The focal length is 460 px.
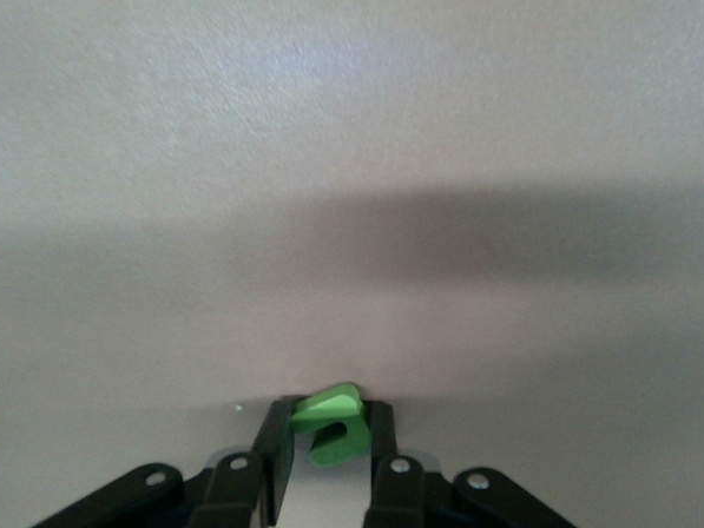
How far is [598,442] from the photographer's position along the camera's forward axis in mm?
155

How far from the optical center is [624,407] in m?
0.151

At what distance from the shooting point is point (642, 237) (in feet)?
0.453

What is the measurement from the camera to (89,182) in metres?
0.154

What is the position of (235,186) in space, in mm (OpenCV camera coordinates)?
(-38, -25, 149)

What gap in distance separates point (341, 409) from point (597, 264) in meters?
0.095

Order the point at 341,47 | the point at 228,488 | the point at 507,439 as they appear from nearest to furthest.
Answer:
the point at 228,488, the point at 341,47, the point at 507,439

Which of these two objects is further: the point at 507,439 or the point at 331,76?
the point at 507,439

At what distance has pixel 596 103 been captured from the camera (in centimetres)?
13.1

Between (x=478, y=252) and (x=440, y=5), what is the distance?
74 mm

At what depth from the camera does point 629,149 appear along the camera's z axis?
0.133 m

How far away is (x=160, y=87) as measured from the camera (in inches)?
5.68

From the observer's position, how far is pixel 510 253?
0.144 metres

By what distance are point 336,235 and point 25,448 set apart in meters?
0.152

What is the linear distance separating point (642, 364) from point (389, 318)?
0.085 metres

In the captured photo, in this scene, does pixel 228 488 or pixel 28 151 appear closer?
pixel 228 488

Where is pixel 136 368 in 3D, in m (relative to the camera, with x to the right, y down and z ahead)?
(-0.079, 0.038, 0.168)

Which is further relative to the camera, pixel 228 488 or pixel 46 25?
pixel 46 25

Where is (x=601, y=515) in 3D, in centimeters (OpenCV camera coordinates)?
(9.1, 9.1, 16.1)

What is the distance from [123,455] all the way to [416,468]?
12.3 centimetres

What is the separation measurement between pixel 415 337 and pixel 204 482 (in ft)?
0.250

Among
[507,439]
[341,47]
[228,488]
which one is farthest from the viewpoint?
[507,439]

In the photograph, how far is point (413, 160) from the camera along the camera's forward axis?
0.141 m
